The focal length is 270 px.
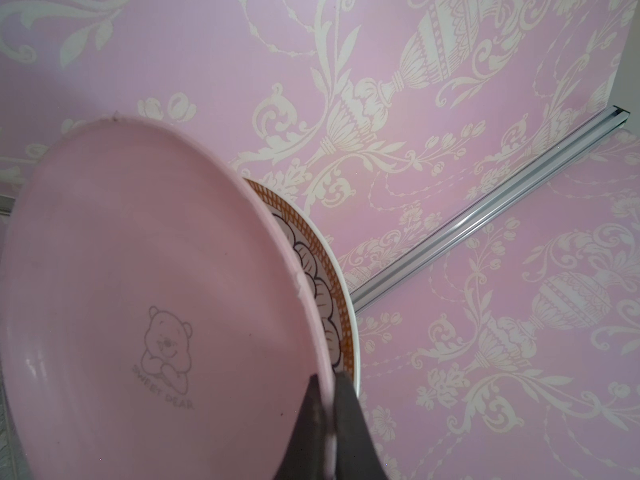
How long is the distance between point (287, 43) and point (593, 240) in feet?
1.768

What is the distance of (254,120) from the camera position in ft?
0.897

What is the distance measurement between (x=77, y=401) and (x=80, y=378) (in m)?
0.012

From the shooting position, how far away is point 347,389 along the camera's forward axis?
83mm

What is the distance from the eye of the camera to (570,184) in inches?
18.67

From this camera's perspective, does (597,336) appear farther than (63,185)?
Yes

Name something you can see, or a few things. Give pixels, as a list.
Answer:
- petal plate [316,291]
- pink plate [141,270]

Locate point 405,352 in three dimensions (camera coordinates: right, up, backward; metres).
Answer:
(0.164, -0.199, -0.509)

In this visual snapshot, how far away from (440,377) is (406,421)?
0.092 metres

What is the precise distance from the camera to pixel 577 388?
376 mm

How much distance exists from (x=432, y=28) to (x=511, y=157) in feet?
0.985

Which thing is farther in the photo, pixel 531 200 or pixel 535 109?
pixel 531 200

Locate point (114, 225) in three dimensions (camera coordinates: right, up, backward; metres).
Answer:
(-0.100, 0.007, -0.135)

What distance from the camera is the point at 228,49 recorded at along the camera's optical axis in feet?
0.747

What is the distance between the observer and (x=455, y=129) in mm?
376

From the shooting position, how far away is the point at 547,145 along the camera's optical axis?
1.568ft

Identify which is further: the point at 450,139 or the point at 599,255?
the point at 599,255

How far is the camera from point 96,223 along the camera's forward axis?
137mm
